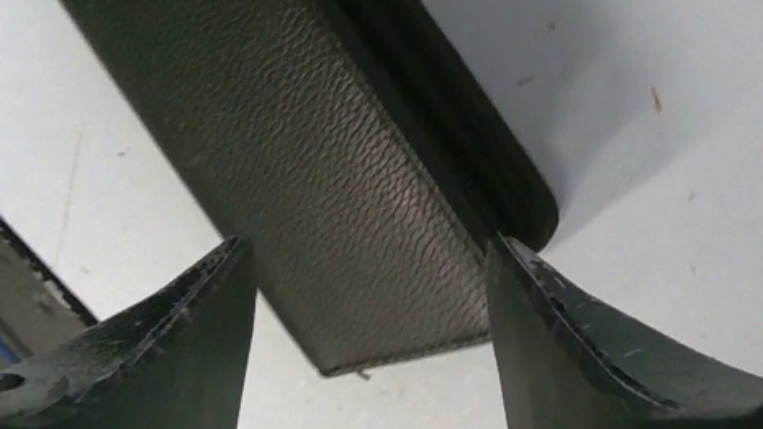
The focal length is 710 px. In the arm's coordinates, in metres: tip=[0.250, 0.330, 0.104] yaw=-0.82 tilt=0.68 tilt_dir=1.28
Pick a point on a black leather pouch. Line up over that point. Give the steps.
Black leather pouch: at (311, 103)
Where the gripper would land: (434, 185)
Offset right in the picture ≈ -0.037 m
Offset up in the picture ≈ 0.019 m
Picture right, in the arm's axes = (cos(yaw), sin(yaw)) = (cos(-0.82), sin(-0.82)) = (0.682, -0.731)
Picture up, in the arm's axes = (-sin(yaw), cos(yaw)) = (0.731, 0.682)
Move = offset right × picture right + offset up × picture up = -0.037 × (0.682, -0.731) + 0.019 × (0.731, 0.682) = (-0.011, 0.040) m
Goal = tip + move = (0.250, 0.330) + (-0.011, 0.040) = (0.239, 0.370) m
Length of the move = √((-0.011)² + 0.040²) = 0.041 m
Lined up to begin with (within 0.02 m)? 0.041 ≥ 0.02, so no
